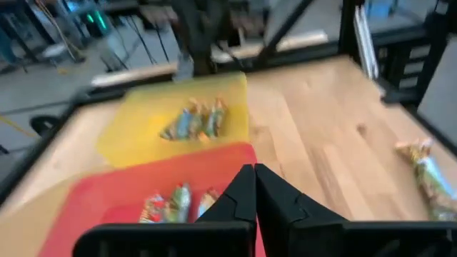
The left/right displacement of the red tray at pixel <227, 161> relative to the tool tip is 1.5 cm left.
